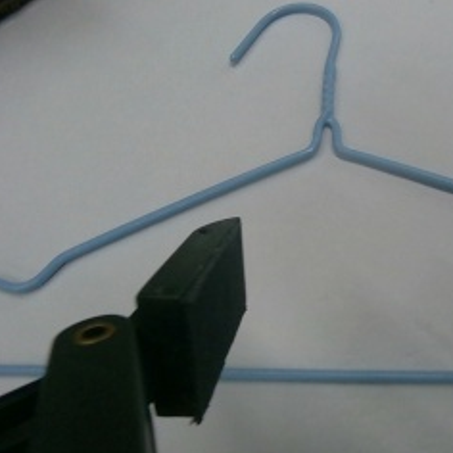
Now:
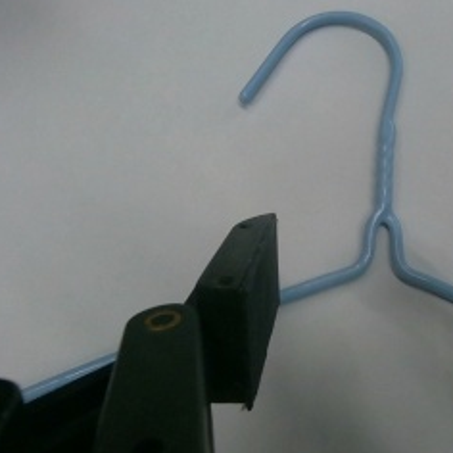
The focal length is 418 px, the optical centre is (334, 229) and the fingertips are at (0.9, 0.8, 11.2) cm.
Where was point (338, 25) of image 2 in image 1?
[299, 13]
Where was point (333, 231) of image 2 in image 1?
[292, 132]
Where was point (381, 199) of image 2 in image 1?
[325, 108]
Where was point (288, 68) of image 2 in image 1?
[265, 40]
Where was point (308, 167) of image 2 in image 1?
[276, 96]
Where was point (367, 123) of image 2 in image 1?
[317, 68]
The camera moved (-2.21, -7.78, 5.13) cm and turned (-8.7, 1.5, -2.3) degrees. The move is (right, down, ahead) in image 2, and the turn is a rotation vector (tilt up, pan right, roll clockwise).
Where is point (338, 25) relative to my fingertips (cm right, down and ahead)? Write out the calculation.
Match in image 1: (299, 13)
Lens distortion: small
With the camera's turn undone = (299, 13) rotated by (8.7, -1.5, 2.3) degrees = (295, -77)
Parallax in y = -77 - 25 = -102 px
Pixels from centre = -77 - 229 = -306 px
Depth = (focal length * move down - pixels from centre * move ahead) / parallax = (418 * (-7.78) - (-306) * 5.13) / (-102) = (-3252.04 - (-1569.78)) / (-102) = -1682.26 / (-102) = 16.5 cm
Right of the camera = (x - centre x) * depth / focal length = (338 - 334) * 16.5 / 418 = 0.2 cm
Down from the camera = (y - centre y) * depth / focal length = (25 - 229) * 16.5 / 418 = -8.1 cm
Offset = (right, down, depth) - fingertips = (0.2, -8.1, 16.5) - (0.9, 0.8, 11.2) = (-0.7, -8.9, 5.3) cm
Between the fingers? no
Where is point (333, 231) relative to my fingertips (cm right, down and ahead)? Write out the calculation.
Match in image 1: (292, 132)
Lens distortion: small
With the camera's turn undone = (292, 132) rotated by (8.7, -1.5, 2.3) degrees = (284, 60)
Parallax in y = 60 - 231 = -171 px
Pixels from centre = 60 - 229 = -169 px
Depth = (focal length * move down - pixels from centre * move ahead) / parallax = (418 * (-7.78) - (-169) * 5.13) / (-171) = (-3252.04 - (-866.97)) / (-171) = -2385.07 / (-171) = 13.9 cm
Right of the camera = (x - centre x) * depth / focal length = (333 - 334) * 13.9 / 418 = 0.0 cm
Down from the camera = (y - centre y) * depth / focal length = (231 - 229) * 13.9 / 418 = 0.1 cm
Offset = (right, down, depth) - fingertips = (0.0, 0.1, 13.9) - (0.9, 0.8, 11.2) = (-0.9, -0.7, 2.7) cm
Between the fingers? no
